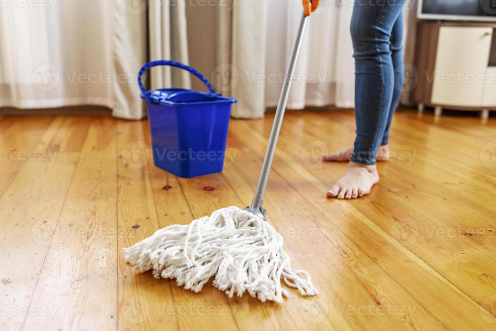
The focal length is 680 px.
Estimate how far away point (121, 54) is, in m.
3.041
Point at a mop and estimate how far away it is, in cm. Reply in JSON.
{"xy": [230, 237], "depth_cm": 165.7}
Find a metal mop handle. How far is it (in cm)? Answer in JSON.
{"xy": [277, 122], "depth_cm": 182.8}
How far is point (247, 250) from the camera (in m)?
1.614
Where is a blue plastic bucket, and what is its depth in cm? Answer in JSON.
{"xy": [186, 125], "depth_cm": 214.6}
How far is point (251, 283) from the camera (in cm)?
154.1
